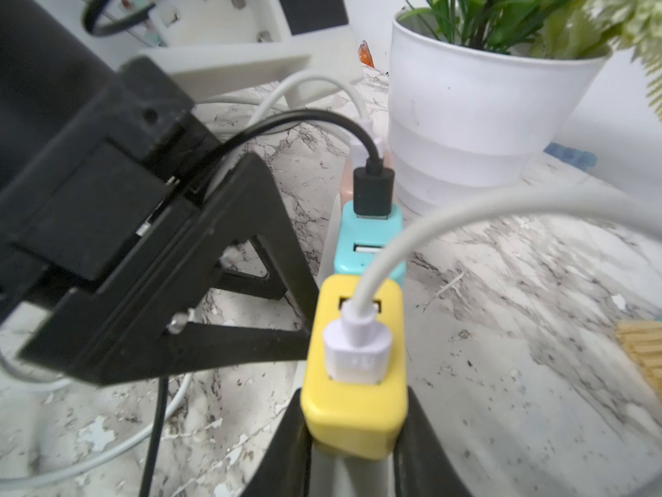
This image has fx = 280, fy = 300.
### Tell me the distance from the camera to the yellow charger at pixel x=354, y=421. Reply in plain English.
2.6 in from the camera.

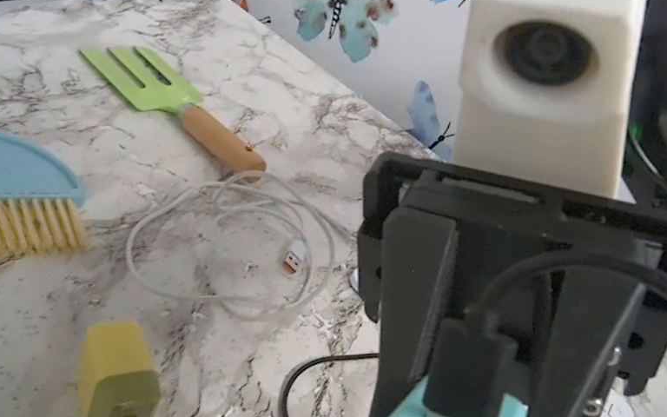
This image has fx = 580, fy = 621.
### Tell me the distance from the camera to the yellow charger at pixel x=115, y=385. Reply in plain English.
11.4 in from the camera.

